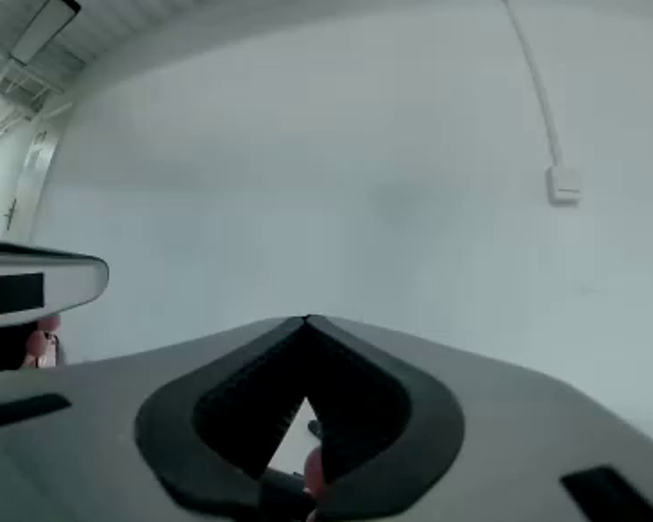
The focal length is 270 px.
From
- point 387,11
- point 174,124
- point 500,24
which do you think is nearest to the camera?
point 500,24

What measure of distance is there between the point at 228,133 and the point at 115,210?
2.343 feet

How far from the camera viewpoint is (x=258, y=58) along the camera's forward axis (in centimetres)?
90.1

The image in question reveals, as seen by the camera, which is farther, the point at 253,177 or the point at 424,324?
the point at 253,177

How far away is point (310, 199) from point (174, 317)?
25.28 inches

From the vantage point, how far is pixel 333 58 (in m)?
0.796

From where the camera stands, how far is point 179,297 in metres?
0.906

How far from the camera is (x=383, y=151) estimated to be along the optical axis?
0.731 metres

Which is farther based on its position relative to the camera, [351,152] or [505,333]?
[351,152]

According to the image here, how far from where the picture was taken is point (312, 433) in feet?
1.781

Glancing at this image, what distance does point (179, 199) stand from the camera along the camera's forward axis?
37.19 inches

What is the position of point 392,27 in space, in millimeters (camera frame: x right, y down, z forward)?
(265, -831, 735)

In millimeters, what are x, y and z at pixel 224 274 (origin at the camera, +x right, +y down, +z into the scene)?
(-327, 52, 857)

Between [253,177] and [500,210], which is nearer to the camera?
[500,210]

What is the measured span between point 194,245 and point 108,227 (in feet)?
1.993

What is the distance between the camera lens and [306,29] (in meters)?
0.842

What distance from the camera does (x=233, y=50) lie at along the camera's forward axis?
3.123 ft

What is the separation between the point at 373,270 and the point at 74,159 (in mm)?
2017

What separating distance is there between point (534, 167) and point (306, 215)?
657 millimetres

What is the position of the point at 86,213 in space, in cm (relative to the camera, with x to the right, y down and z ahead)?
(-130.9, -17.9, 116.1)

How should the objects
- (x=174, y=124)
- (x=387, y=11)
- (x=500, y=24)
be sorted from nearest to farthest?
(x=500, y=24)
(x=387, y=11)
(x=174, y=124)

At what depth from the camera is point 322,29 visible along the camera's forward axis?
0.819 m

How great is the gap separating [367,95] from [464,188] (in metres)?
0.424
